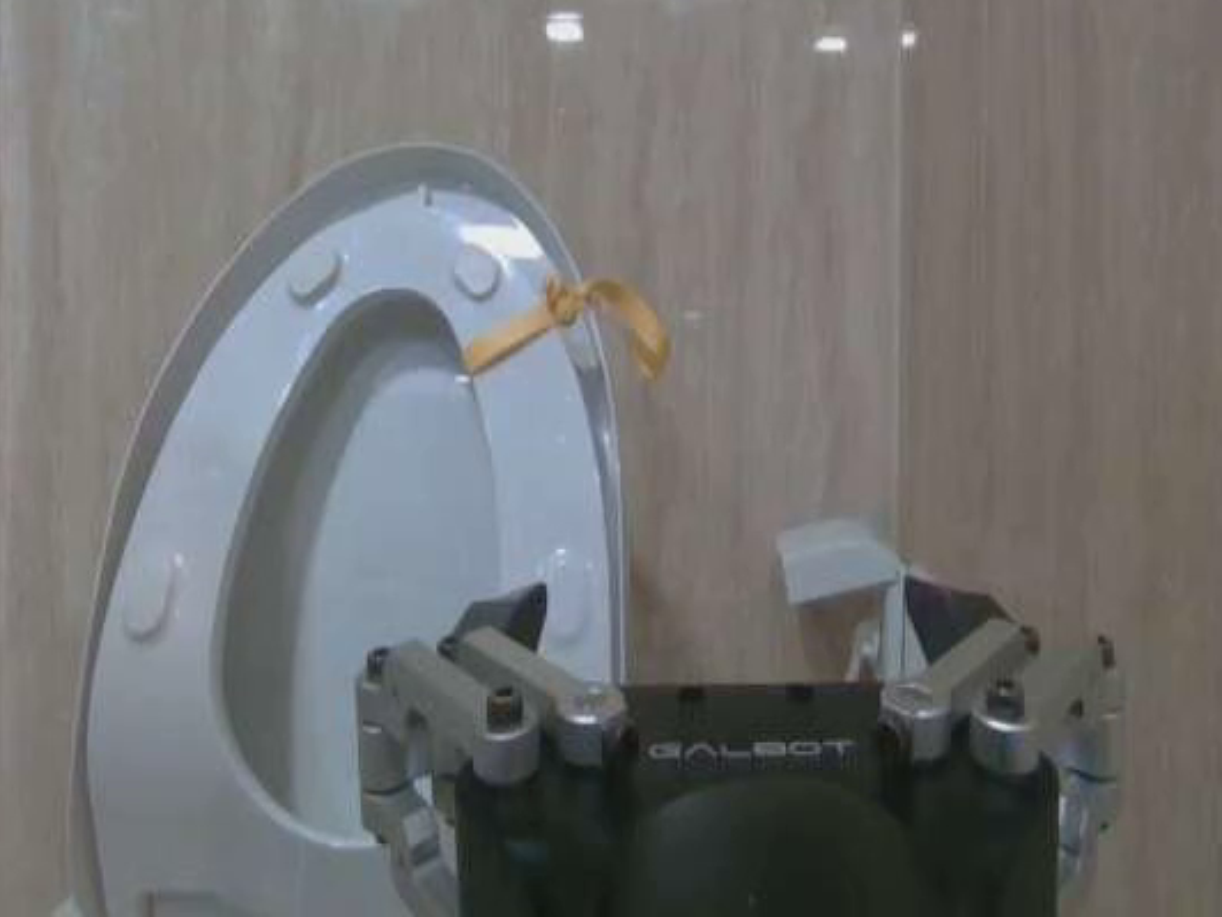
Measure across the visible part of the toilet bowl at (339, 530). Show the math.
True size ≈ 38.2 cm
Edge pixels: (109, 530), (621, 530)
Size in the image = 621 − 109 = 512 px
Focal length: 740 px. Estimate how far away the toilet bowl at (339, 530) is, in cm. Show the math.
Depth = focal length × true size ÷ size in the image = 740 × 38.2 ÷ 512 = 55.2 cm
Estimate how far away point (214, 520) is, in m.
0.540
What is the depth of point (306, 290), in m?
0.583
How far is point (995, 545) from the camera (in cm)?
56.3
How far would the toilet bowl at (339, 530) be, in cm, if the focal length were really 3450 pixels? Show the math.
Depth = focal length × true size ÷ size in the image = 3450 × 38.2 ÷ 512 = 257.4 cm
